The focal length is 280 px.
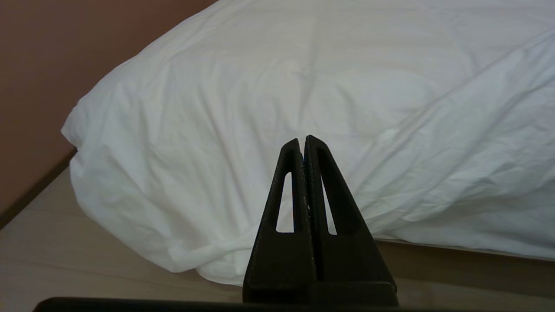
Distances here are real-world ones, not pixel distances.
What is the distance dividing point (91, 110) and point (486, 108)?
2.117ft

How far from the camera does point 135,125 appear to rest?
0.524 m

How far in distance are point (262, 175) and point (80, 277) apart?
80.2cm

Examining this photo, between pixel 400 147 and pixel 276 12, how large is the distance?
632mm

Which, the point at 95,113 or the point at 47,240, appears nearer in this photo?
the point at 95,113

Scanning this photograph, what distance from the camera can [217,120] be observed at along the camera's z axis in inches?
19.20

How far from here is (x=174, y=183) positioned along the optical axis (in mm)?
506

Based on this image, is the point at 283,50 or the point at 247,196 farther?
the point at 283,50

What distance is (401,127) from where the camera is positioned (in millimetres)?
349

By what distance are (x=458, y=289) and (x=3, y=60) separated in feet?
5.462

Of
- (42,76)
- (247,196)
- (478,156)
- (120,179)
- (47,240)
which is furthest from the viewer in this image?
(42,76)

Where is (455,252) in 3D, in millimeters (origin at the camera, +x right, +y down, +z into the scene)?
(471, 256, 757)

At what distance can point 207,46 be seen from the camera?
62.7 centimetres

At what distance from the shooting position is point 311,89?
485mm

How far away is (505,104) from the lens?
315 millimetres

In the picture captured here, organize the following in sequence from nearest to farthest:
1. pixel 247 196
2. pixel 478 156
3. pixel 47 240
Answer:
pixel 478 156 → pixel 247 196 → pixel 47 240

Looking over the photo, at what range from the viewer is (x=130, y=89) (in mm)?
541

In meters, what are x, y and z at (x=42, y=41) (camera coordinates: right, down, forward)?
(-0.995, -0.485, 1.173)

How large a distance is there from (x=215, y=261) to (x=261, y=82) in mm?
317

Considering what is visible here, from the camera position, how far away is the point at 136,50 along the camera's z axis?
1.705 m

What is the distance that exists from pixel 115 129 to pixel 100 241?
0.636 metres

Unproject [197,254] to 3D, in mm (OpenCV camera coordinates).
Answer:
(-139, 162, 473)

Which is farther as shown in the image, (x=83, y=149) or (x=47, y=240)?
(x=47, y=240)
